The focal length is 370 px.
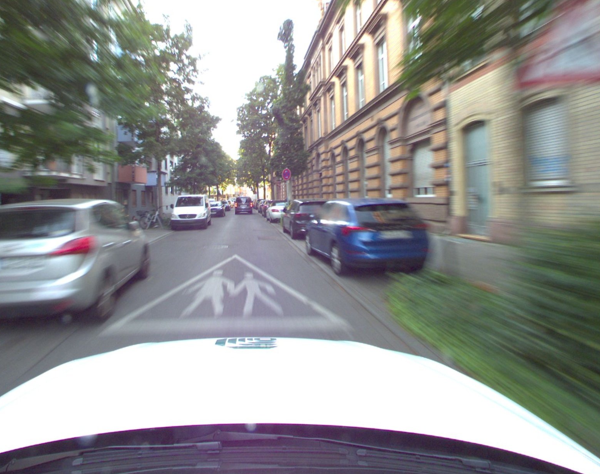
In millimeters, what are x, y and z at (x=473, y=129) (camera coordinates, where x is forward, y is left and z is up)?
(11559, -4884, 3116)

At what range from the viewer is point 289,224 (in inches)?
568

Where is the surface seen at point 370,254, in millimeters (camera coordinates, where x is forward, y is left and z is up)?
(6892, -1148, -279)

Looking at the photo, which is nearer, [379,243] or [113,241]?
[113,241]

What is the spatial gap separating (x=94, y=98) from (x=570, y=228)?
9.31 meters

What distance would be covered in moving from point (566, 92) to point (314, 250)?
615 centimetres

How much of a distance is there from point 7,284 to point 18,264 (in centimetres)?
25

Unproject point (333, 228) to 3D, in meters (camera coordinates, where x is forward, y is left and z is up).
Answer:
(7.48, -0.58, 0.18)

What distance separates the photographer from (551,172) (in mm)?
9075

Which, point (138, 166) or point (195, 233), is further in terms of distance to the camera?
point (138, 166)

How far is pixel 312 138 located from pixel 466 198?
24743 millimetres

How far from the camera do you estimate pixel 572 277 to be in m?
2.73

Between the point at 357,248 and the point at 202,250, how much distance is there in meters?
5.52

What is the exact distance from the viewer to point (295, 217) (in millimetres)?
13492

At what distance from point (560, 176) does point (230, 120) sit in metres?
27.2

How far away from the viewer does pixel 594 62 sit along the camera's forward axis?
2.98 meters

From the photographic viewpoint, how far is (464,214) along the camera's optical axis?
12.2 m

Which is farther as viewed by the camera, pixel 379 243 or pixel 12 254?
pixel 379 243

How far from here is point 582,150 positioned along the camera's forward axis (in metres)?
8.05

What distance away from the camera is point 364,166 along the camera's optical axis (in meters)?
20.1

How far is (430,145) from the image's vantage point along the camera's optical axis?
1334 centimetres

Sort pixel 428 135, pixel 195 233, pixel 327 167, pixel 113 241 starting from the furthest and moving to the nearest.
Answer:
1. pixel 327 167
2. pixel 195 233
3. pixel 428 135
4. pixel 113 241

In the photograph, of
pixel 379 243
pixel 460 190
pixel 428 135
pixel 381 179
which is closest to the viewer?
pixel 379 243
